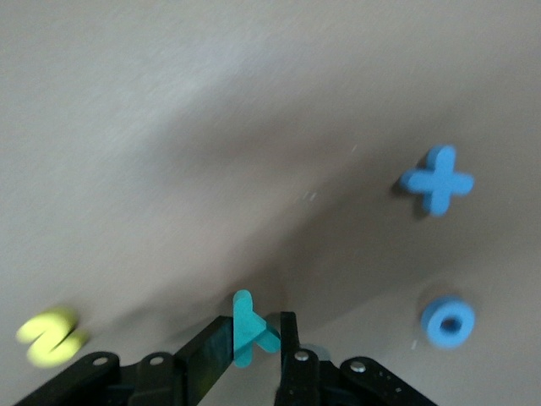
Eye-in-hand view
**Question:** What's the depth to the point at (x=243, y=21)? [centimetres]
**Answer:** Roughly 12.9 centimetres

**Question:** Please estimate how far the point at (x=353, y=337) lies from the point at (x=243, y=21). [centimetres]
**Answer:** Roughly 15.5 centimetres

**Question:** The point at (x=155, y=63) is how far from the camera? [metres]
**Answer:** Roughly 0.131 metres

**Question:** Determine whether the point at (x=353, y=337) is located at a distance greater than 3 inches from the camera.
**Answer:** Yes

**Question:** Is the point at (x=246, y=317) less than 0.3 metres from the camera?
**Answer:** Yes

